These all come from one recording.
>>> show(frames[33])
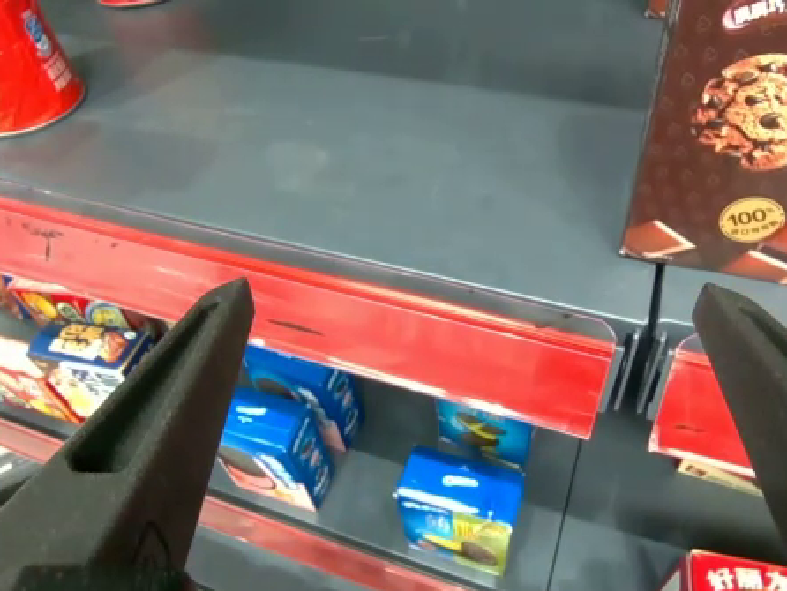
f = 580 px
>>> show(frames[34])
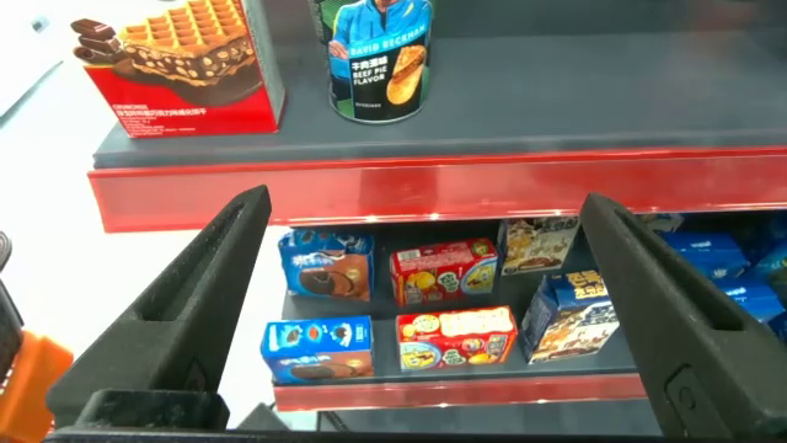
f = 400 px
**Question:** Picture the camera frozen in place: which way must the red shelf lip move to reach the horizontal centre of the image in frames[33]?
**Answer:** Right.

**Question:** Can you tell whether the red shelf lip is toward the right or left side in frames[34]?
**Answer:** Right.

